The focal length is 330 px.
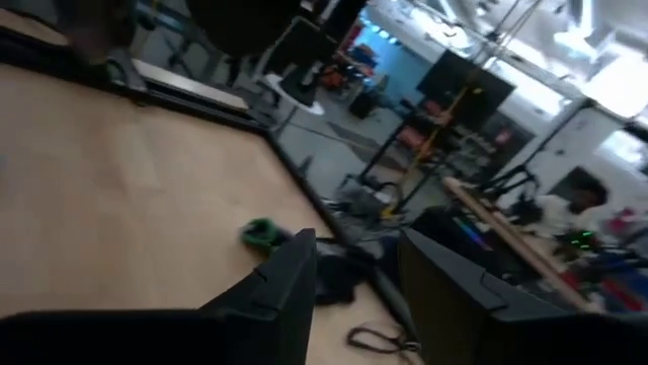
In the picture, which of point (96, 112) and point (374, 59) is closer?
point (96, 112)

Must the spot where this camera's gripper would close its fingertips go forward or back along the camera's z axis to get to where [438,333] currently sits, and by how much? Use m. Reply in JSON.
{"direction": "back", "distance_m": 0.034}

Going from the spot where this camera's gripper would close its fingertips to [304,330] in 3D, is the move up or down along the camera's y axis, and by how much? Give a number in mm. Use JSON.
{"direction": "down", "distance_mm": 18}

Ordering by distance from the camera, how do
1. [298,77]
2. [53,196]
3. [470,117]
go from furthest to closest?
[470,117], [298,77], [53,196]

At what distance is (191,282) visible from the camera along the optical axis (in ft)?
1.176

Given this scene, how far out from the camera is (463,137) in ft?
8.762

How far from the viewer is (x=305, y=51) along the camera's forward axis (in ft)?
6.528

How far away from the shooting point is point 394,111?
5.175m

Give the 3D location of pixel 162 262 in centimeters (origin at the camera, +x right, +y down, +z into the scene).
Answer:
(-17.9, 8.5, 35.5)

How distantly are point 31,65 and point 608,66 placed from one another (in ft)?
18.027

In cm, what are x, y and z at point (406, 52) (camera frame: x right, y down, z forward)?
(122.7, -203.3, 507.0)

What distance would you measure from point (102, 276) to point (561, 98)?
5.304 meters

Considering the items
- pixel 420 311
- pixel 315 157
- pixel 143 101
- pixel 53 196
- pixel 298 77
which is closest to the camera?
pixel 420 311

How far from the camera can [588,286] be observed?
7.250 ft

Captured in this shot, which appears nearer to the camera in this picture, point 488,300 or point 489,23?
point 488,300

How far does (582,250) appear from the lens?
2.536 meters

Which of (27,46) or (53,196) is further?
(27,46)

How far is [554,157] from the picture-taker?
4125 millimetres

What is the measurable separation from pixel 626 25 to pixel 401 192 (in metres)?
3.409

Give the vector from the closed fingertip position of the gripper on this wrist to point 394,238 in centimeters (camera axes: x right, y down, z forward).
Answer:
(52.0, 41.6, 249.0)

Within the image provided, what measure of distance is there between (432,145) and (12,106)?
2.723 metres

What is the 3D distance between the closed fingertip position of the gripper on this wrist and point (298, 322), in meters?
0.042

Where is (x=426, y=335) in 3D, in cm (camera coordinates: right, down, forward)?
(2.5, 3.8, 8.2)

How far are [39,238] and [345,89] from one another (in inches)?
215.67

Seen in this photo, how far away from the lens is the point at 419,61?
4989 millimetres

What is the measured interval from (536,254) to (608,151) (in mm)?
2808

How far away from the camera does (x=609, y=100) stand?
13.232 ft
